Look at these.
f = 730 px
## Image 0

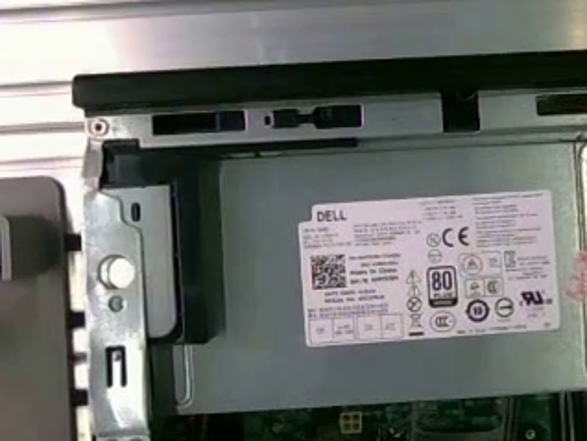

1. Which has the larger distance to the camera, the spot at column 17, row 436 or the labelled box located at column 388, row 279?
spot at column 17, row 436
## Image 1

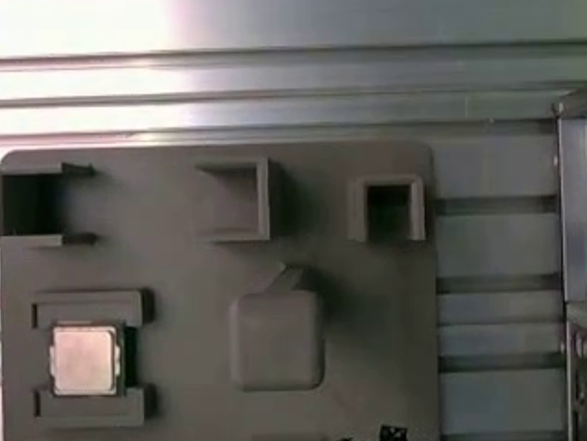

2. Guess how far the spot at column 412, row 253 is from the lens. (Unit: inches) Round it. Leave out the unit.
14
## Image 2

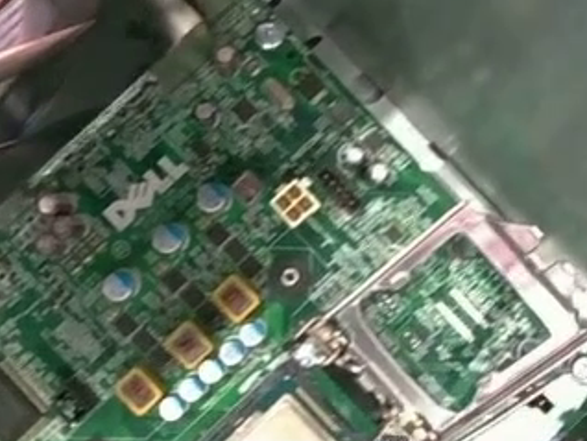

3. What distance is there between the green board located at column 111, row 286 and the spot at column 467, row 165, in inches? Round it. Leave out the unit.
4
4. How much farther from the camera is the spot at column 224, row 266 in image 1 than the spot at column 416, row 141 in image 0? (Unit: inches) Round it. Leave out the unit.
6
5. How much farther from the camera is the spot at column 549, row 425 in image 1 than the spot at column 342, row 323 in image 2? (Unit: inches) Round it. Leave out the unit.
6
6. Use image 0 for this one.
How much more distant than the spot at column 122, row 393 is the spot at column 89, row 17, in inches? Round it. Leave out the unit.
7
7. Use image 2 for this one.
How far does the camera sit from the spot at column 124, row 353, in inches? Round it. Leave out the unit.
8
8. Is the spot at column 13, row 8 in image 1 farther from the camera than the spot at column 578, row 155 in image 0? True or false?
True.
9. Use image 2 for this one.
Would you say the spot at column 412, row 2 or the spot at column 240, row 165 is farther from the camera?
spot at column 240, row 165
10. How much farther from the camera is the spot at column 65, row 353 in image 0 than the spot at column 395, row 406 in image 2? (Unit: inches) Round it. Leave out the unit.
7
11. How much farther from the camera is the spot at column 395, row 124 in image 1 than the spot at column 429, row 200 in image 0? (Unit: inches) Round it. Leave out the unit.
6
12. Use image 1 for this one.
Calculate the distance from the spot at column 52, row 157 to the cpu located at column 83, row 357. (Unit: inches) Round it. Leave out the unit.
4
